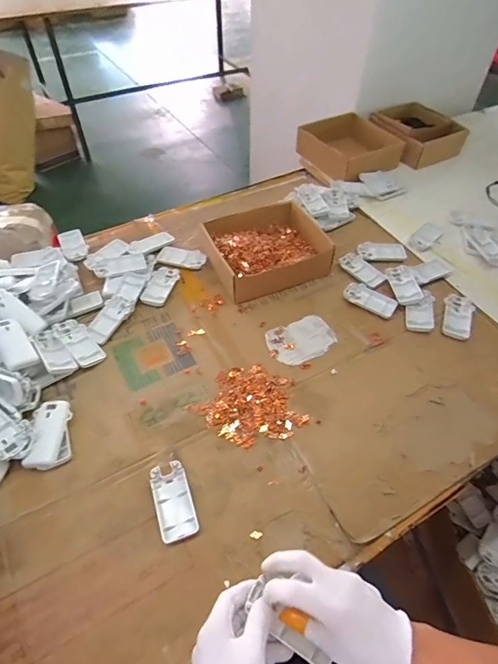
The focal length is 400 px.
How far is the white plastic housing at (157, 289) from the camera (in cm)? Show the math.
Edges: (171, 267), (148, 305)
Actual span: about 8.5 cm
Span in pixels = sqrt((171 - 148)^2 + (305 - 267)^2) = 44 px
Depth = focal length * actual span / span in pixels = 400 * 8.5 / 44 = 77.3 cm
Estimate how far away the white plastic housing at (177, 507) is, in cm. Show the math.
Edges: (157, 465), (178, 542)
Actual span: about 10.5 cm
Span in pixels = sqrt((178 - 157)^2 + (542 - 465)^2) = 80 px
Depth = focal length * actual span / span in pixels = 400 * 10.5 / 80 = 52.5 cm
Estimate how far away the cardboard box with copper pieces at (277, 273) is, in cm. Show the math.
Edges: (212, 266), (325, 232)
Actual span: about 23.7 cm
Span in pixels = sqrt((325 - 212)^2 + (266 - 232)^2) = 118 px
Depth = focal length * actual span / span in pixels = 400 * 23.7 / 118 = 80.3 cm
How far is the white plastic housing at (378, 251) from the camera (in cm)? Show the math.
Edges: (356, 251), (406, 253)
Actual span: about 10.5 cm
Span in pixels = sqrt((406 - 356)^2 + (253 - 251)^2) = 50 px
Depth = focal length * actual span / span in pixels = 400 * 10.5 / 50 = 84.0 cm
